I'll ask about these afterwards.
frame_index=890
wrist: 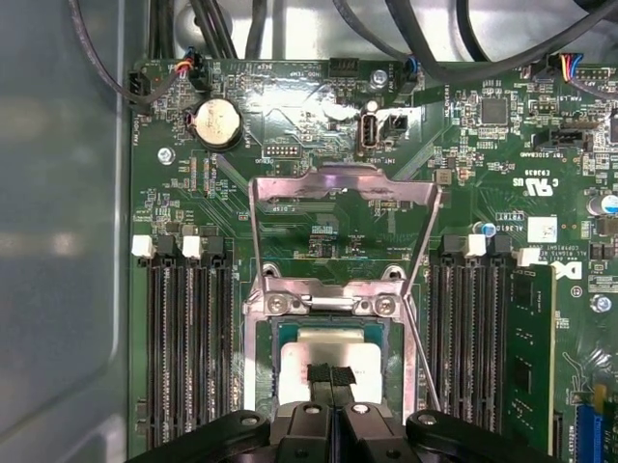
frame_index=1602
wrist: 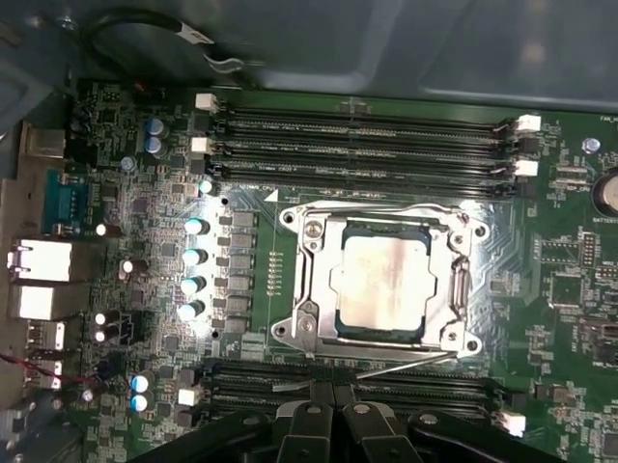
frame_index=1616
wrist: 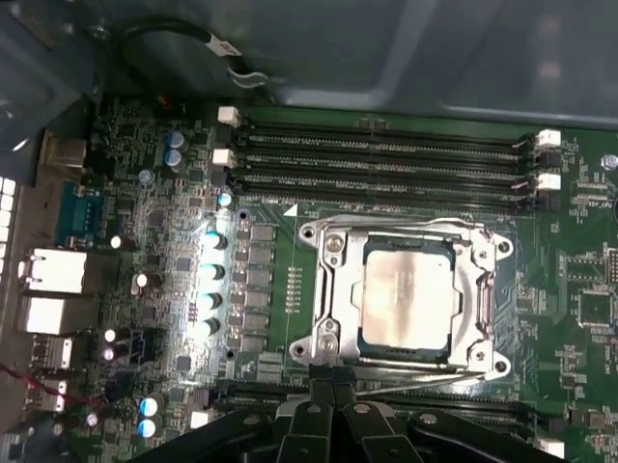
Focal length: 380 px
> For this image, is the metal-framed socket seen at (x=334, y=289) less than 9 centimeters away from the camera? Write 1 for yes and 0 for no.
0
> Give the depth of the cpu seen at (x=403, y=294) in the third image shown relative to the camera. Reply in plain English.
The camera is 17.7 centimeters from the cpu seen at (x=403, y=294) in the third image shown.
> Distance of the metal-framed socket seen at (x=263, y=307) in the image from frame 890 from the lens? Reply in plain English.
That's 16.9 centimeters.
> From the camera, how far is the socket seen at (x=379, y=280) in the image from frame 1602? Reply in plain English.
Approximately 18.3 centimeters.
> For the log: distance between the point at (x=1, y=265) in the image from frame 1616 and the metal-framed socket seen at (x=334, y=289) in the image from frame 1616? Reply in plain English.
Around 13.8 centimeters.
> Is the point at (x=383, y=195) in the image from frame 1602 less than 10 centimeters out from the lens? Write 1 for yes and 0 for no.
0
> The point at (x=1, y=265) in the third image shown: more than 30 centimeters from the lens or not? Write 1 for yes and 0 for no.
0
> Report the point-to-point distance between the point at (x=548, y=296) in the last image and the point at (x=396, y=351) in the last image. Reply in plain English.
About 8.0 centimeters apart.
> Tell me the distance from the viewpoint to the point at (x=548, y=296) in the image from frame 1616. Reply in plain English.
The depth is 18.4 centimeters.
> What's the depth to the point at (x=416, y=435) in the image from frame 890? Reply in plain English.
Maybe 10.2 centimeters.
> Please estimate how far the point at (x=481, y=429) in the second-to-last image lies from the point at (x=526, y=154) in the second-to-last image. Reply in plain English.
~12.9 centimeters
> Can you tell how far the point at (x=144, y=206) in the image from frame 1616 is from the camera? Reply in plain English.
Estimated at 19.1 centimeters.
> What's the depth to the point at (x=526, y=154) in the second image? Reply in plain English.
The camera is 17.6 centimeters from the point at (x=526, y=154) in the second image.
